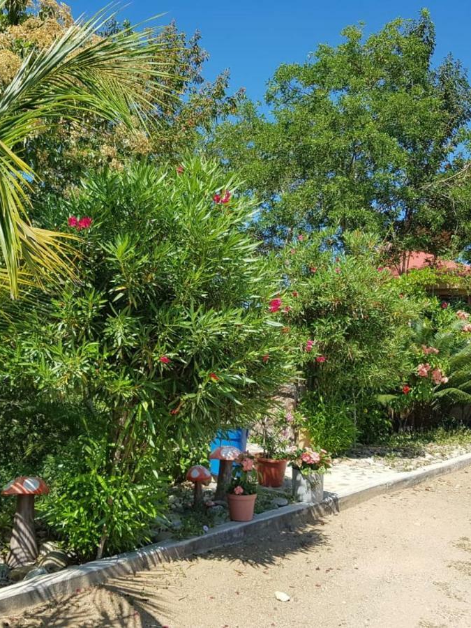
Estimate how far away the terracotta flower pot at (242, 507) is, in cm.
649.6
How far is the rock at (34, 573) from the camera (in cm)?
483.2
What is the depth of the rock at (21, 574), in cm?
487.9
